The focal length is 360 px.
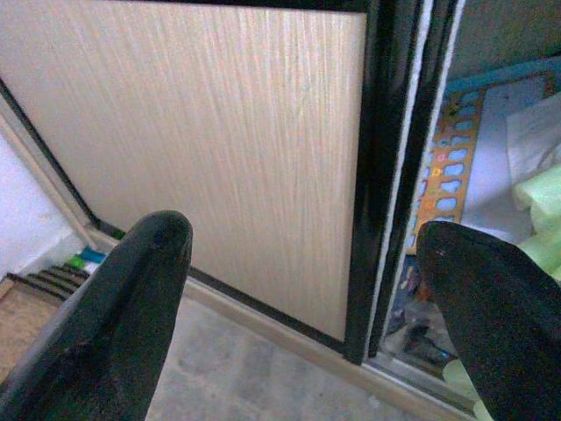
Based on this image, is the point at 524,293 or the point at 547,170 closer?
the point at 524,293

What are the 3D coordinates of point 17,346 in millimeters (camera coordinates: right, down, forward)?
(-592, 300, 787)

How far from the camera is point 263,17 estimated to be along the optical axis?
0.308 m

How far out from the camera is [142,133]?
0.544 meters

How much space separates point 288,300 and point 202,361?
0.279 meters

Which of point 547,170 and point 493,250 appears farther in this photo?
point 547,170

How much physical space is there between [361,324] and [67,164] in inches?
29.27

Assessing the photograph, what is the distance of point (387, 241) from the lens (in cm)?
41.8

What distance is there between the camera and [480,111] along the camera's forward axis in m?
0.631

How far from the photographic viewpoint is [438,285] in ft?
0.305

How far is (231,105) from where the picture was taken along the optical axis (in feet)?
1.310

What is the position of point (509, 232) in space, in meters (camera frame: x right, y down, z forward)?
(0.298, 0.030, 0.468)

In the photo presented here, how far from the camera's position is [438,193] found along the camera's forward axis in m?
0.572

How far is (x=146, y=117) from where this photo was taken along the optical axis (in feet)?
1.663

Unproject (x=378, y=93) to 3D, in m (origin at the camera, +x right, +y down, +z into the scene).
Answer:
(0.079, -0.097, 0.297)

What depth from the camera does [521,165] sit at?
0.517m

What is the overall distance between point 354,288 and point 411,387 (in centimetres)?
27.8

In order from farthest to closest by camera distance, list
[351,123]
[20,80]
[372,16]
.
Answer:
1. [20,80]
2. [351,123]
3. [372,16]

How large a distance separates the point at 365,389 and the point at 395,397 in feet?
0.194

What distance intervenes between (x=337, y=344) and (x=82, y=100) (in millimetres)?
614

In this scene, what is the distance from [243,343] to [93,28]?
0.648m

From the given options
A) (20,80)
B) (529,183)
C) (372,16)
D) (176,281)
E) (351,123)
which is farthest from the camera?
(20,80)

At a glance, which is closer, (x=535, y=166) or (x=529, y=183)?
(x=529, y=183)
